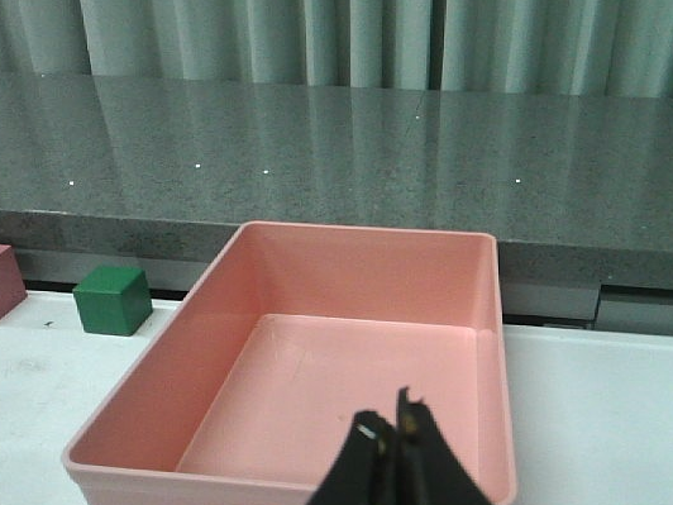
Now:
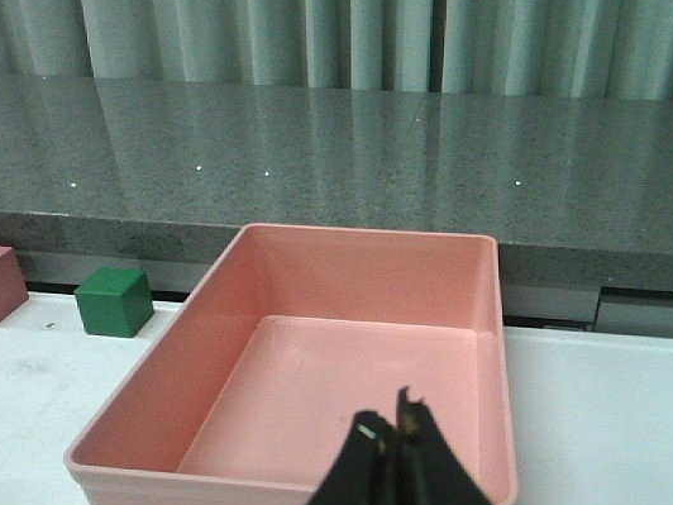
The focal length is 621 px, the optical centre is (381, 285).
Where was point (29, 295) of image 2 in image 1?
[27, 294]
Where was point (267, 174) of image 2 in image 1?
[266, 172]
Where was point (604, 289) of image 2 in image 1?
[604, 287]
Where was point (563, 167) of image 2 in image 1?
[563, 165]
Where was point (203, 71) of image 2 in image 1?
[202, 69]
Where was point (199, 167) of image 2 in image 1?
[197, 165]
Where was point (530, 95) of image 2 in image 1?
[530, 93]
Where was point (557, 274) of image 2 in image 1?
[557, 272]
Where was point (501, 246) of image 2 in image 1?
[501, 244]
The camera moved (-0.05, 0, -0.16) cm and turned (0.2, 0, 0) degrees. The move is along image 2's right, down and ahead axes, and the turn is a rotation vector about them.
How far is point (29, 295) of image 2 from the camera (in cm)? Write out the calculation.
Match in image 1: (27, 294)
Lens distortion: small
Without the rotation = (27, 294) rotated by (-0.2, 0, 0) degrees = (27, 296)
Shift in x = 27 − 29 = -2 px, too small to triangulate
Depth ≈ 67.1 cm
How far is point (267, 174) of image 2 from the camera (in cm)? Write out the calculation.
Match in image 1: (266, 172)
Lens distortion: small
Without the rotation = (266, 172) rotated by (-0.2, 0, 0) degrees = (266, 174)
Shift in x = 266 − 267 = -1 px, too small to triangulate
Depth ≈ 74.0 cm
